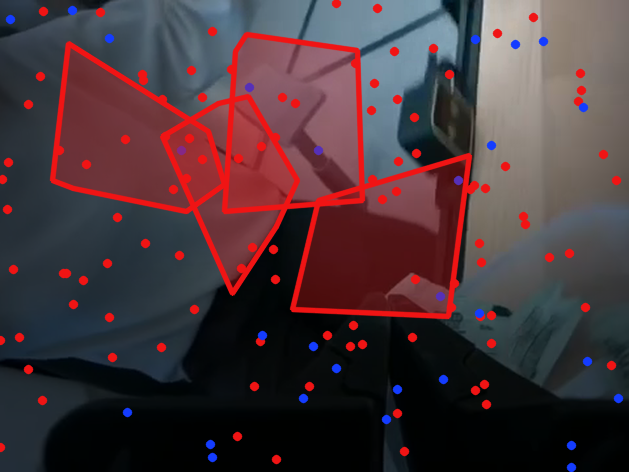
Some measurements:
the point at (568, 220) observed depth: 21 centimeters
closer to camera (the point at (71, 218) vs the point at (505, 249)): The point at (505, 249)
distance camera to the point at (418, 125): 24 centimeters
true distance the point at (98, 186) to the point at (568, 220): 39 centimeters
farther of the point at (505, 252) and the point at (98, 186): The point at (98, 186)
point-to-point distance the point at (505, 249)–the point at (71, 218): 37 centimeters
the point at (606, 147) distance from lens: 21 centimeters
